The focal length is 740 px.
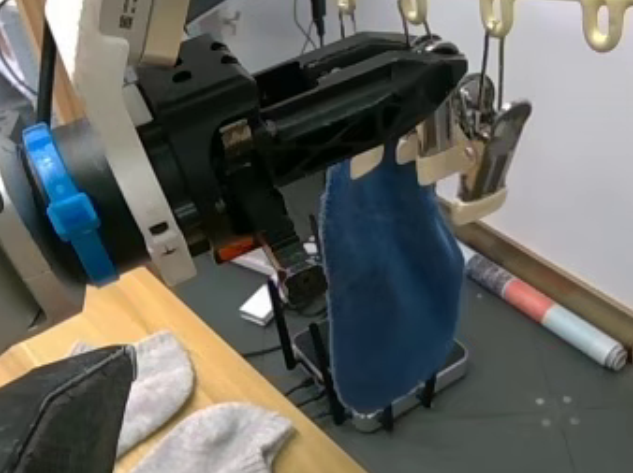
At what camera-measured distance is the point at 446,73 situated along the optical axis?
23.3cm

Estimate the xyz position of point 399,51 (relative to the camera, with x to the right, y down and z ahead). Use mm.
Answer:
(27, -59, 239)

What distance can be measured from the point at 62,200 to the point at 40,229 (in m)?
0.014

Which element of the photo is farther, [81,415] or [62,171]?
[62,171]

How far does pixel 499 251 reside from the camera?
1.390 meters

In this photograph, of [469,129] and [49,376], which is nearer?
[49,376]

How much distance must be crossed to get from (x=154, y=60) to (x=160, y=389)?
0.273 metres

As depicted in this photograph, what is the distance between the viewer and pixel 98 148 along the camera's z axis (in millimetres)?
211

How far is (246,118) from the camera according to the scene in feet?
0.706

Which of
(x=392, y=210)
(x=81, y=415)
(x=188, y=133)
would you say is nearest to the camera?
(x=81, y=415)

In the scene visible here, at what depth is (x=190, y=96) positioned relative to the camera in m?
0.208

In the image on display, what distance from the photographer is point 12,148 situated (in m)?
0.219

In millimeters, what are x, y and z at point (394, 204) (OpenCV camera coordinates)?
(30, -12, 281)

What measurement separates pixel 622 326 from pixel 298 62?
1.111m

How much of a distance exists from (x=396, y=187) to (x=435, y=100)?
4.7 cm

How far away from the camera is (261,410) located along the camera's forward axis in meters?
0.411

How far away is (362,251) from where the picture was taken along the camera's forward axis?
0.944ft

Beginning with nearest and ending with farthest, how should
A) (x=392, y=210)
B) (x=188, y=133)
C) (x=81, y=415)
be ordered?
(x=81, y=415)
(x=188, y=133)
(x=392, y=210)

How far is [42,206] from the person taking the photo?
211mm

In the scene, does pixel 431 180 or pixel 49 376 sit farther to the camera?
pixel 431 180

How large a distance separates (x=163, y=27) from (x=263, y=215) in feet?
0.202

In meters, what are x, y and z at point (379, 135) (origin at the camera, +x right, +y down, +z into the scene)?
(0.020, -0.032, 0.234)

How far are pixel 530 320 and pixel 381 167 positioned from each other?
1.116 metres
